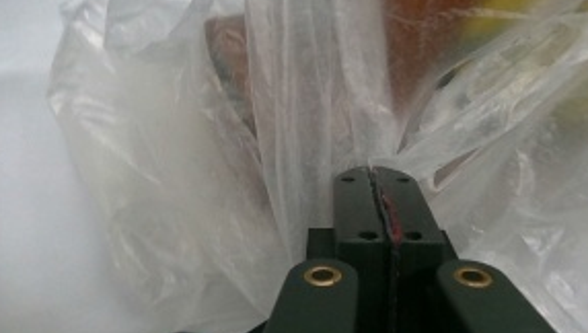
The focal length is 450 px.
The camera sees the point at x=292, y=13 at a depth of 11 cm.
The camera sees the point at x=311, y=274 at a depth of 7 cm.
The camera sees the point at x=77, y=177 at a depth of 15 cm.
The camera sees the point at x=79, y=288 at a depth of 13 cm.
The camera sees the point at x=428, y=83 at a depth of 12 cm.
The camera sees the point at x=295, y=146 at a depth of 12 cm.
